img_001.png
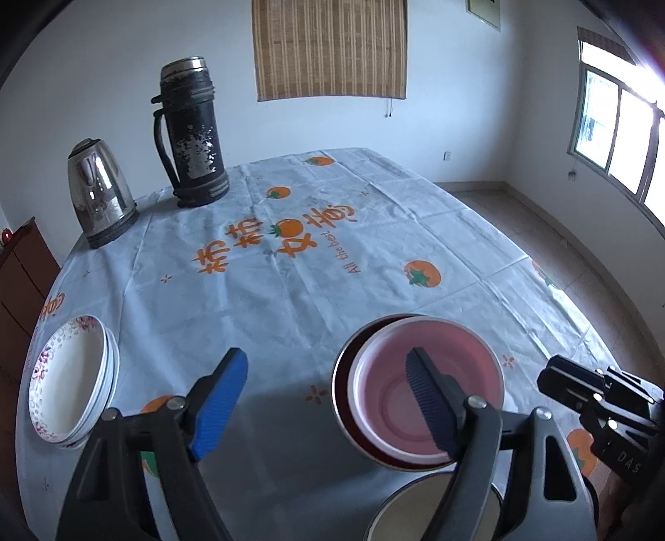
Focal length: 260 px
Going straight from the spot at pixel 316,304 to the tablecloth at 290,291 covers 4 centimeters.
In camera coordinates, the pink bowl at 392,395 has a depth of 20 centimeters.
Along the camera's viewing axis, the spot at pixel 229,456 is 17 centimeters out.
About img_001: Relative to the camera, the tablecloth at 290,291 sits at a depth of 31 centimeters.
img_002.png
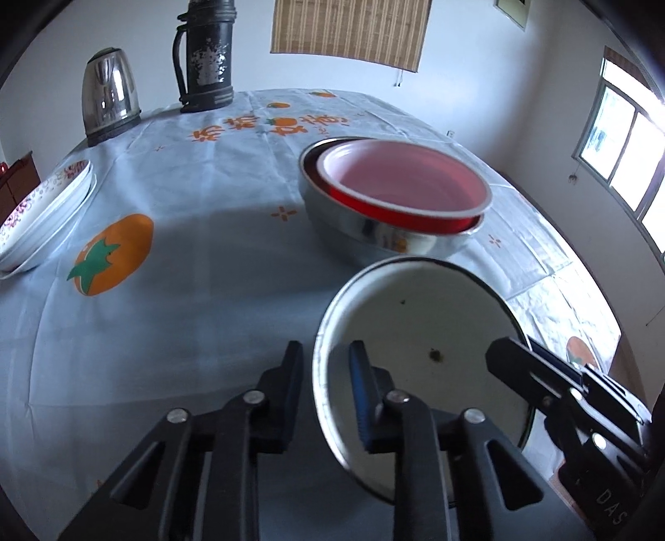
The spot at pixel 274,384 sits 9 centimeters from the camera.
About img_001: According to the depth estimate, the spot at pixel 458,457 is 6 centimeters from the camera.
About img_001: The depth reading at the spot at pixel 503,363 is 23 centimeters.
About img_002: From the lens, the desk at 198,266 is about 16 centimeters away.
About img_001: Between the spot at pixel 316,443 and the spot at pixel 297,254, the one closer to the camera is the spot at pixel 316,443.
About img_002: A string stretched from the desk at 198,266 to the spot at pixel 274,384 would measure 11 centimeters.
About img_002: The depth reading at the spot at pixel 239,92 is 57 centimeters.
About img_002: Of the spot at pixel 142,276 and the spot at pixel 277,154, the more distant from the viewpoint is the spot at pixel 277,154.
